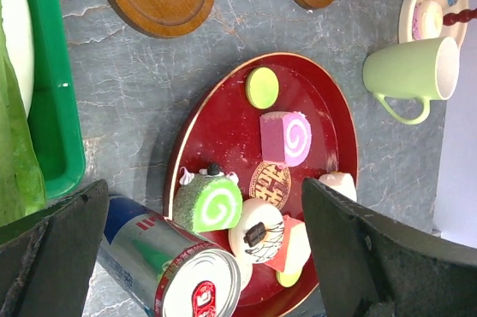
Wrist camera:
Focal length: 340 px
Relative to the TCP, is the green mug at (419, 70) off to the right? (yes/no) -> Yes.
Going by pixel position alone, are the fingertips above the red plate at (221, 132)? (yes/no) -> No.
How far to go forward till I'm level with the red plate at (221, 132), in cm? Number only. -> 14.6
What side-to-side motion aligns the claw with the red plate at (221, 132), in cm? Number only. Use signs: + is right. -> 1.6
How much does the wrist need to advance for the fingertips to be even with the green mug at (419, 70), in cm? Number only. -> 26.5
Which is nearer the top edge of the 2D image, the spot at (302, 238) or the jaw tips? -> The jaw tips.
